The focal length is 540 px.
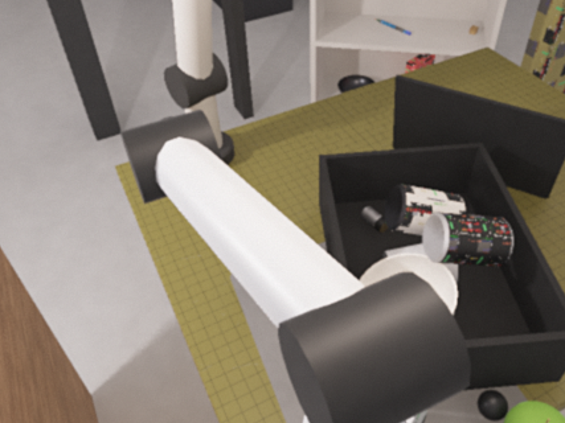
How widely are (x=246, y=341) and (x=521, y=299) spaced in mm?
436

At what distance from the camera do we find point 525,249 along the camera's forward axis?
0.816m

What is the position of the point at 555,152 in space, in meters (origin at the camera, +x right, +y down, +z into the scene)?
(0.477, -0.104, 0.929)

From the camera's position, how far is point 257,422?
75.8 centimetres

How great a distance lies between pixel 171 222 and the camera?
1.029m

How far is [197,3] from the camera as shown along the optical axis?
855mm

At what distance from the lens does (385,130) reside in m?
1.201

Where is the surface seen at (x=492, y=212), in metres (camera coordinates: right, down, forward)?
(0.364, 0.000, 0.926)

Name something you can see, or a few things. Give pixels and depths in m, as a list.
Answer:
- can (467,239): 0.756 m
- ball (492,405): 0.720 m

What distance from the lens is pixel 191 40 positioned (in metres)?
0.911

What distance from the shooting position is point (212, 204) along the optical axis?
43.9 centimetres

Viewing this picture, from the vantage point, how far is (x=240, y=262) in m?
0.393

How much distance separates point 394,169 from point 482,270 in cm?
23.3
